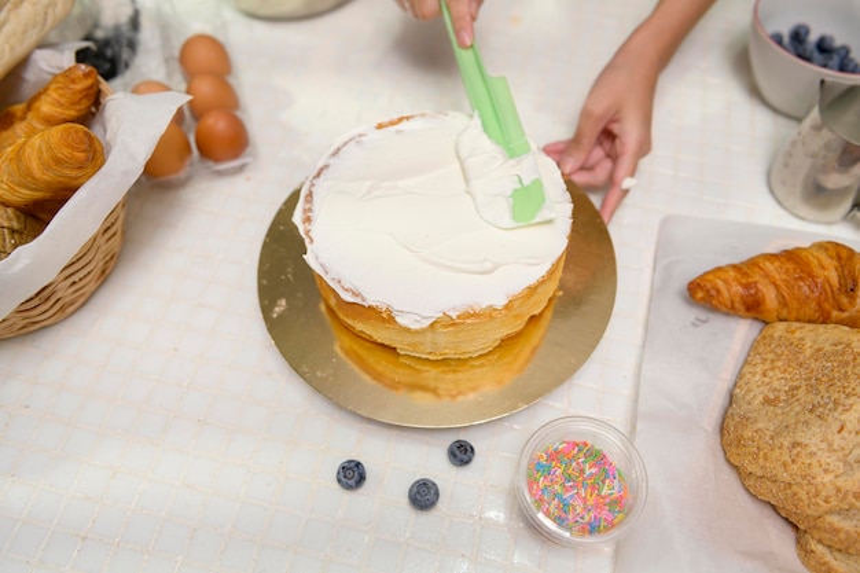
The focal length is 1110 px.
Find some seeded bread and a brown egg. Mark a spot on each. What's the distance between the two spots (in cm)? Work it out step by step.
Seeded bread: at (798, 407), depth ~ 68.5 cm
Brown egg: at (169, 153), depth ~ 83.3 cm
Offset in the image plane ~ 45.8 cm
Depth offset = 83.3 - 68.5 = 14.8 cm
Straight-line distance = sqrt(offset in the image plane**2 + depth offset**2) = sqrt(45.8**2 + 14.8**2) = 48.1 cm
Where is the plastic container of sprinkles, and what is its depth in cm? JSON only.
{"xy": [581, 481], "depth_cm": 68.1}
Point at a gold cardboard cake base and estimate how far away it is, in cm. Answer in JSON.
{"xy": [419, 399], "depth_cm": 71.4}
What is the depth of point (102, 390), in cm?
75.6
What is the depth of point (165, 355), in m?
0.773
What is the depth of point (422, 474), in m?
0.718
